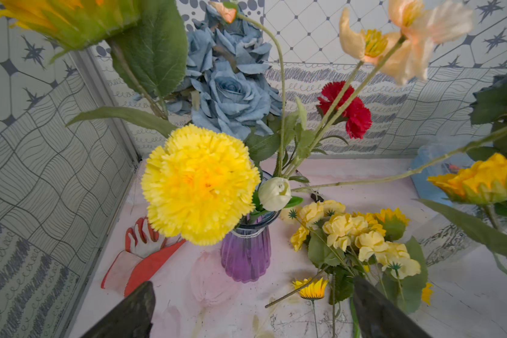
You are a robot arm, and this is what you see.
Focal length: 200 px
What is the separation between the fingertips and the red glove at [144, 251]? (in millimetres) No need to be exact.
=> Approximately 424 mm.
